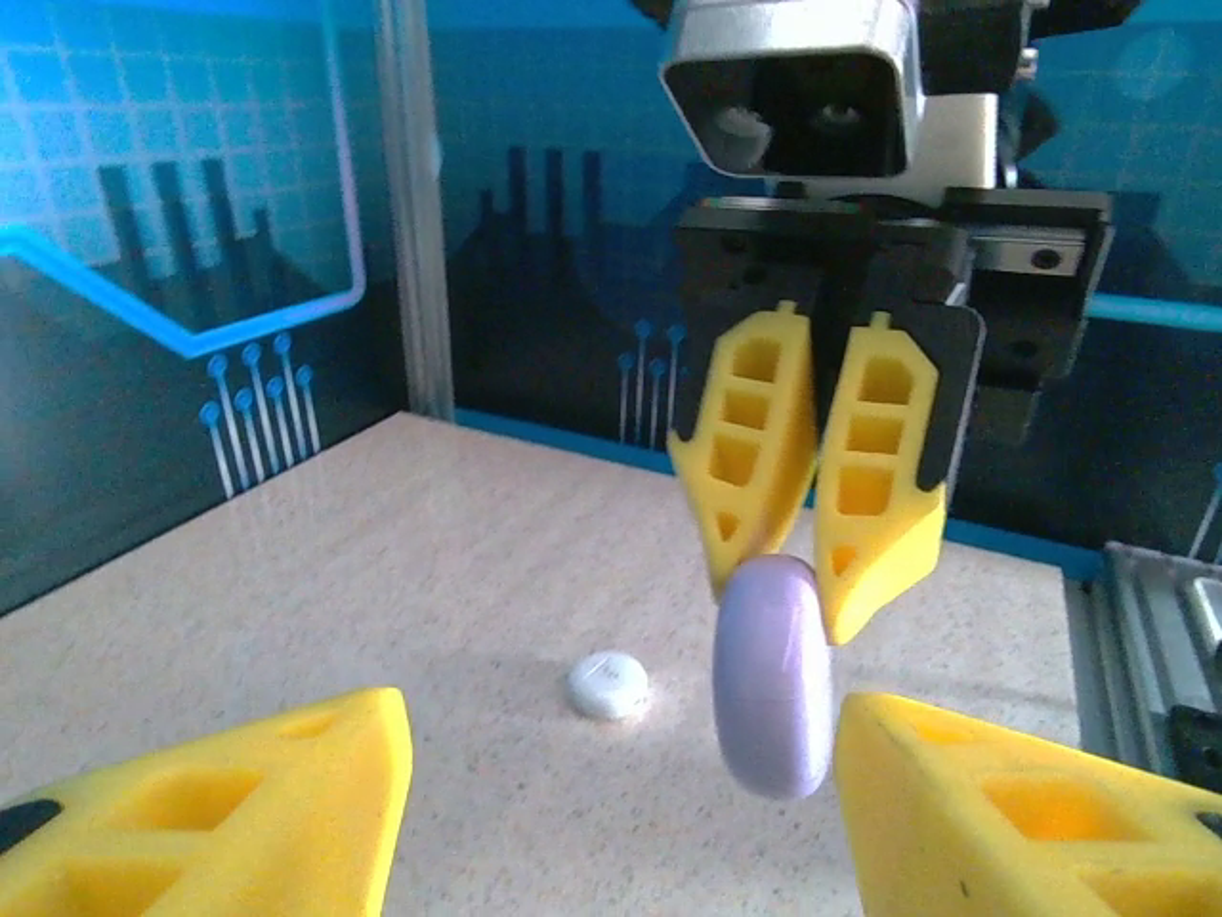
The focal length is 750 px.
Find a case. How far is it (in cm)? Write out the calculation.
Pixel: (776, 669)
Endpoints: (773, 556), (773, 797)
Span in the image = 797 - 556 = 241 px
Real span ~ 4.5 cm
Depth = focal length * real span / span in the image = 750 * 4.5 / 241 = 14.0 cm
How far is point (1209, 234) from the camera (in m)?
0.54
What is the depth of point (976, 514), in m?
0.69
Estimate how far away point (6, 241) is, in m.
0.50
